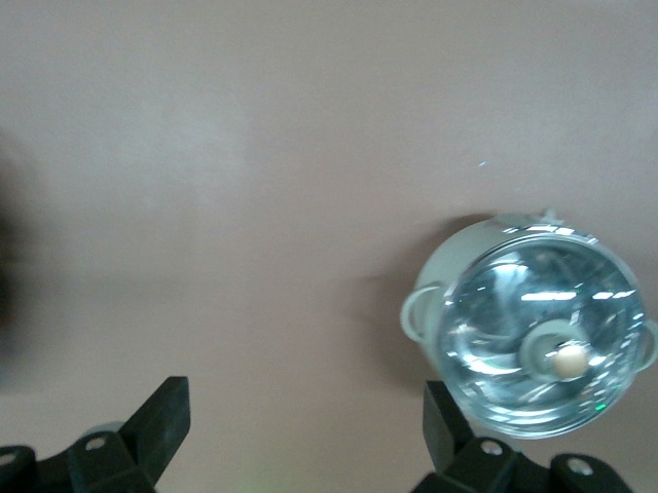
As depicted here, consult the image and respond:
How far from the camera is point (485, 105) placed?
53.5 centimetres

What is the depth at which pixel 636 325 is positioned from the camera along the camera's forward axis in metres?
0.451

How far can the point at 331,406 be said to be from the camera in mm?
619

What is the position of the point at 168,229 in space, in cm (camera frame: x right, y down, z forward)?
(-23.4, -3.0, 56.6)

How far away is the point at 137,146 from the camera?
54.5cm

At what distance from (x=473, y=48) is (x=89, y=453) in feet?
1.914

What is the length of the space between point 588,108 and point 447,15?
0.228 m

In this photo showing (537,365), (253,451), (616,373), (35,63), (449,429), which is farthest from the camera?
(253,451)

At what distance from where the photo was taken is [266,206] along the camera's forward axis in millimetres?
561

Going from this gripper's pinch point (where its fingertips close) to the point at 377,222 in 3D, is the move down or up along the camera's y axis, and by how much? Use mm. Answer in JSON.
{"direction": "up", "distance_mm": 103}

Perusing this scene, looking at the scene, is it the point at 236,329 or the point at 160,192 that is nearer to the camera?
the point at 160,192

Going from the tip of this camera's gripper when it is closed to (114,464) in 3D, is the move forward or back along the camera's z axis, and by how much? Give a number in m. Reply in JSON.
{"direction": "back", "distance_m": 0.070}

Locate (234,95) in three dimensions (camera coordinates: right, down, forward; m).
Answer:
(-0.130, -0.209, 0.532)

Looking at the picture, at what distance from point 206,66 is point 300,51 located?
0.417ft

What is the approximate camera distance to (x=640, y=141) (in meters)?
0.544

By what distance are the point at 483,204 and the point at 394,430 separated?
374 millimetres

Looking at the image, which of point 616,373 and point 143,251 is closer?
point 616,373

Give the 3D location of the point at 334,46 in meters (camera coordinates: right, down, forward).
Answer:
(0.003, -0.269, 0.521)

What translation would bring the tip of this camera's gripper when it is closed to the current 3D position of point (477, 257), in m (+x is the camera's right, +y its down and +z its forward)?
(0.170, -0.055, 0.273)

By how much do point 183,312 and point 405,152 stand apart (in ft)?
1.299

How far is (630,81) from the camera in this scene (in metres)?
0.530

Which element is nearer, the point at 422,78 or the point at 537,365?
the point at 537,365

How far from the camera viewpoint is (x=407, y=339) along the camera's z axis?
59.8cm

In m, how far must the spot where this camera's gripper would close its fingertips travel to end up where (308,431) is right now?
0.515

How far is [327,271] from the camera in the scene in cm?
57.8

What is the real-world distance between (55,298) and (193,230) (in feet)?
0.780

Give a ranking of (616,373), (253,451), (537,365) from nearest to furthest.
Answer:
(537,365) < (616,373) < (253,451)
